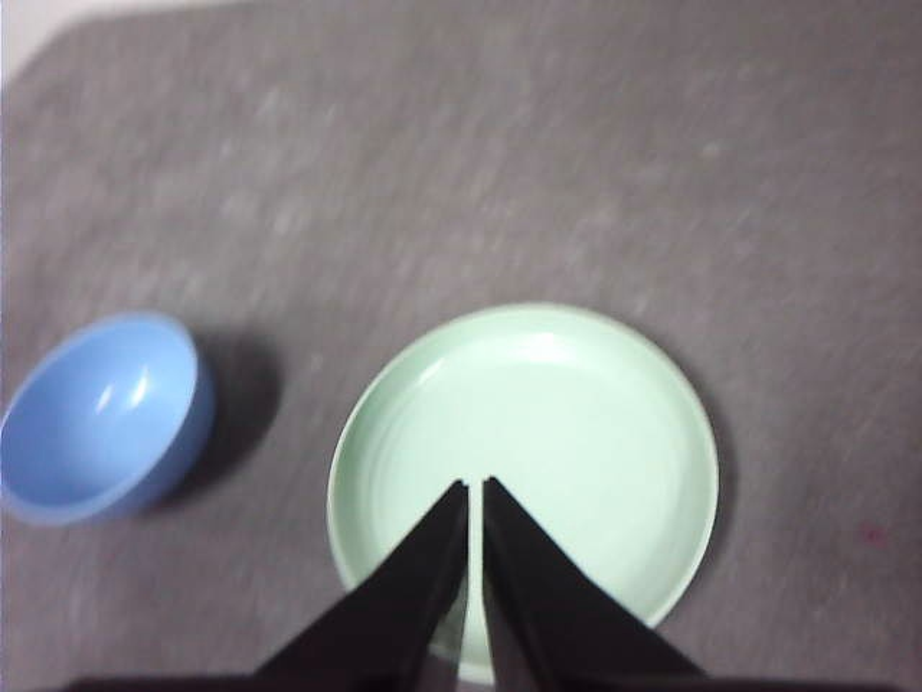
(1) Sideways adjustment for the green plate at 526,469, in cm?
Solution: right: 2.9
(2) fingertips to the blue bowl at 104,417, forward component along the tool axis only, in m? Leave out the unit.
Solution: 0.288
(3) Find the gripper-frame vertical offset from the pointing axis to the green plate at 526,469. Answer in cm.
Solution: down: 12.0
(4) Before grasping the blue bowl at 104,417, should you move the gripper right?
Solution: no
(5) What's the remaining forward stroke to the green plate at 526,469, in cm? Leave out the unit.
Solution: 20.1
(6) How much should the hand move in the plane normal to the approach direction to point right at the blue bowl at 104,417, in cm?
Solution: left: 24.8, then down: 13.3
